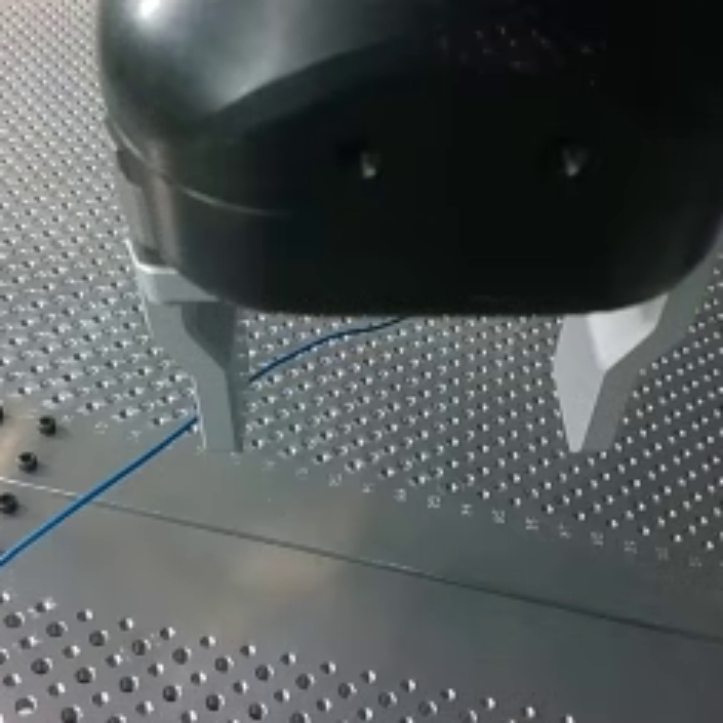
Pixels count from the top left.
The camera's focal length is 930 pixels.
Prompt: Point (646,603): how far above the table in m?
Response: 0.000 m.

